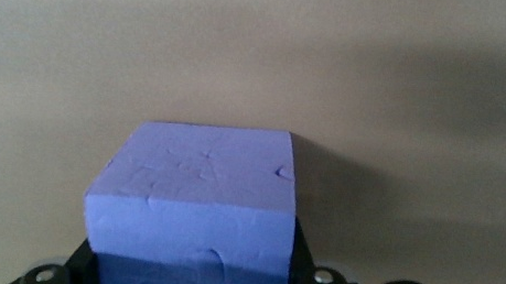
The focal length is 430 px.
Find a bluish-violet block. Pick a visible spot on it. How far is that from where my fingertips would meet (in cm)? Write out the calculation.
Where the fingertips would meet: at (200, 248), depth ≈ 16.4 cm
Bluish-violet block: at (191, 208), depth ≈ 11.6 cm
Ahead = object depth - fingertip depth = 11.6 - 16.4 = -4.8 cm
Right of the fingertips ≈ 0.1 cm
Down from the fingertips ≈ -2.9 cm
Straight-line distance = √(ahead² + right² + down²) = √((-4.8)² + 0.1² + (-2.9)²) = 5.6 cm
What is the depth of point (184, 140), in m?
0.154
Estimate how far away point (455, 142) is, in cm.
15.5
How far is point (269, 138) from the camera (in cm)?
15.8
